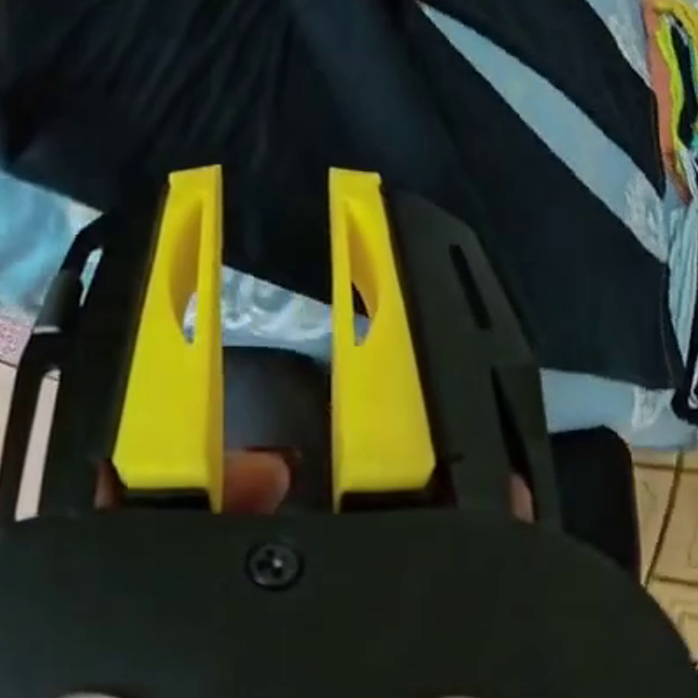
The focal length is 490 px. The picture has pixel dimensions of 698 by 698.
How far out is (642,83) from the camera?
40.08 inches

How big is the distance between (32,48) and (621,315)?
908 mm

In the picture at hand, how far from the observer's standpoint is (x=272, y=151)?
1.075 feet

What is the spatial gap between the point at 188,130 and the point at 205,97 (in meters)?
0.03

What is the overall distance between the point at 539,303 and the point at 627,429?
1.579 ft

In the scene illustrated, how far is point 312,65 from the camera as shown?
343 mm

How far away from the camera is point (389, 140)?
0.40 m

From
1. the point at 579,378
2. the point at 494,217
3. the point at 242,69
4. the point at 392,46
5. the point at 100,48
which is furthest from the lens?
the point at 579,378

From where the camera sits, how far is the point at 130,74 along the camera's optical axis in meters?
0.24

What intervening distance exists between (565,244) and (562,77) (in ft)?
0.98

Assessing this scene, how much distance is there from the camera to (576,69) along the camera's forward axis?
0.75 meters

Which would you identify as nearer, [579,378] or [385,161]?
[385,161]

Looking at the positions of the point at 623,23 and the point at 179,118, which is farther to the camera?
the point at 623,23

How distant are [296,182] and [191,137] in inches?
3.56

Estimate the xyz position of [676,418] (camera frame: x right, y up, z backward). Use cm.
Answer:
(72.3, -20.0, -99.9)

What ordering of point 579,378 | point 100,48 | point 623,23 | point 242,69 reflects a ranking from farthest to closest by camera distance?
1. point 623,23
2. point 579,378
3. point 242,69
4. point 100,48

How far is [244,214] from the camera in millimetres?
314

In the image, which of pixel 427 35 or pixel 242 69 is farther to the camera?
pixel 427 35

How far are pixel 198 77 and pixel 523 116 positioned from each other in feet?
1.69

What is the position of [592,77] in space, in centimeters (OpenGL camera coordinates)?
(49.4, 48.2, -80.0)

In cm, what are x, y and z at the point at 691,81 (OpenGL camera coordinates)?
(97.0, 62.8, -103.7)

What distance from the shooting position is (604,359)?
0.76 m

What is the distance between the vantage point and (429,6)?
49.4 centimetres
